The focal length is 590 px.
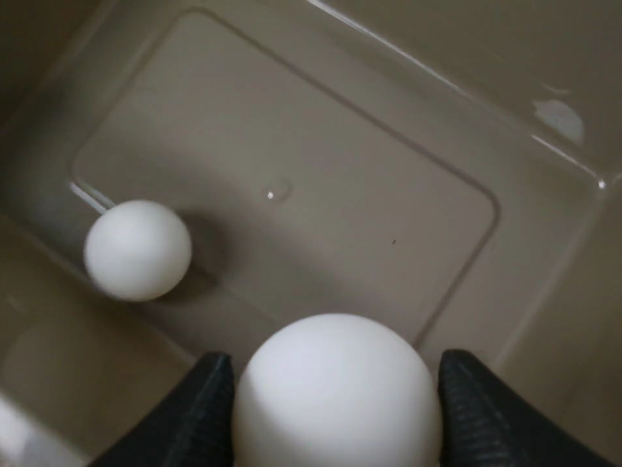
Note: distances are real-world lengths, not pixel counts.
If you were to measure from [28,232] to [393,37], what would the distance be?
0.182 meters

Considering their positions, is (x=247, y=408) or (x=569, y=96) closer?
(x=247, y=408)

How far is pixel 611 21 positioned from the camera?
210 millimetres

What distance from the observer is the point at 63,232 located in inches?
10.15

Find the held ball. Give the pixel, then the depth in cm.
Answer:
(335, 390), 9.7 cm

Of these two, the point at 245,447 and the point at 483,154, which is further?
the point at 483,154

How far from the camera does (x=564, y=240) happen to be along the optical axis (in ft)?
0.805

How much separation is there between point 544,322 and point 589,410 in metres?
0.055

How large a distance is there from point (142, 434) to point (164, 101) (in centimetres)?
20.5

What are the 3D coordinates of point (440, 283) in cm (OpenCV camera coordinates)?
(5.4, 2.1, 24.6)

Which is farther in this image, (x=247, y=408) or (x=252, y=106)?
(x=252, y=106)

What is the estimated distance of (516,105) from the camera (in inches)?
9.87

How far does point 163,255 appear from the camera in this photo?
0.217 meters

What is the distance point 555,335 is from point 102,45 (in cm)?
23.0

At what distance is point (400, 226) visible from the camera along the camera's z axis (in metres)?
0.251

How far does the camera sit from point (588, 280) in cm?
22.4

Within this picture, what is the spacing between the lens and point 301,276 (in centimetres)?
24.9

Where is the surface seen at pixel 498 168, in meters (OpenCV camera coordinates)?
(0.080, -0.028, 0.252)
